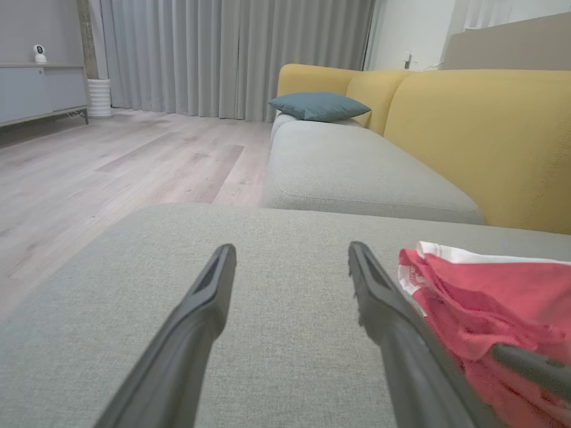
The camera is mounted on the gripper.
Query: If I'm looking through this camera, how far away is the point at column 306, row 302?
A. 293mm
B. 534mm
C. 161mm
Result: A
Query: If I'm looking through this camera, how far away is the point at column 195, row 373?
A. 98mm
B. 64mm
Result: B
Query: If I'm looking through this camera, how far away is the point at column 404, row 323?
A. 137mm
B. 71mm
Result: B
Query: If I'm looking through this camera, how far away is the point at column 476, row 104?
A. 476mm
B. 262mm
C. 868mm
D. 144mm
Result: C
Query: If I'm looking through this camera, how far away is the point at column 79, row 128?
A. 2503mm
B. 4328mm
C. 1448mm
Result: A
